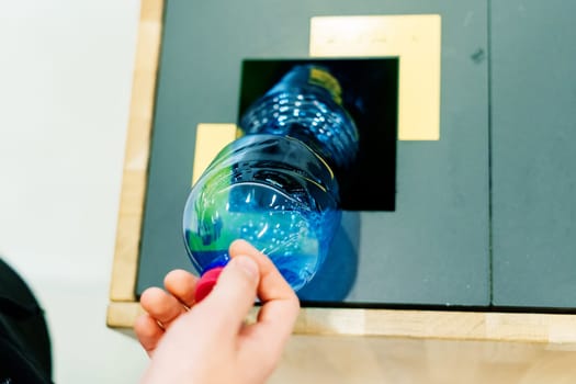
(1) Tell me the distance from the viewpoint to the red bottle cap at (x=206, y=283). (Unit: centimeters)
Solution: Approximately 61.6 cm.
